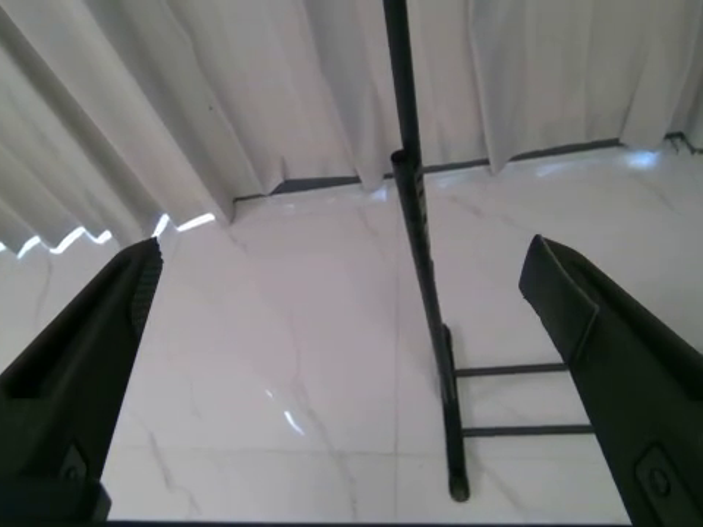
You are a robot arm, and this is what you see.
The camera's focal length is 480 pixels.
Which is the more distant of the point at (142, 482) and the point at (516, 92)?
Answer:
The point at (516, 92) is farther.
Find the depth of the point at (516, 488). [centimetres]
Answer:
It's 101 cm away.
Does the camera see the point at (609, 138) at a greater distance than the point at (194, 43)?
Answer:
Yep
